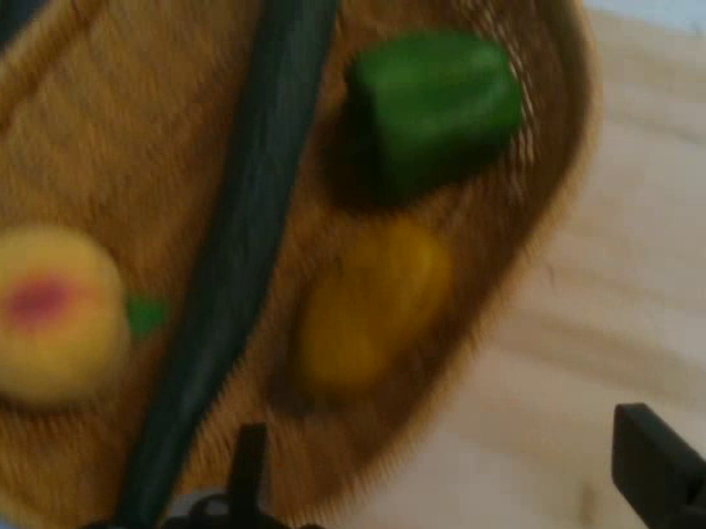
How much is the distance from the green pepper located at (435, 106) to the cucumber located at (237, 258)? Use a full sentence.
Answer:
The direct distance between the green pepper and the cucumber works out to 4.6 inches.
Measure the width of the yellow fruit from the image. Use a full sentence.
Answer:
From the image, the width of the yellow fruit is estimated at 2.1 inches.
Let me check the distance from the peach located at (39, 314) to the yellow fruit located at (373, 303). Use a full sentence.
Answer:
The real-world distance between the peach and the yellow fruit is approximately 5.9 inches.
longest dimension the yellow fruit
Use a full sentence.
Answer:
At full length, the yellow fruit measures close to 3.7 inches.
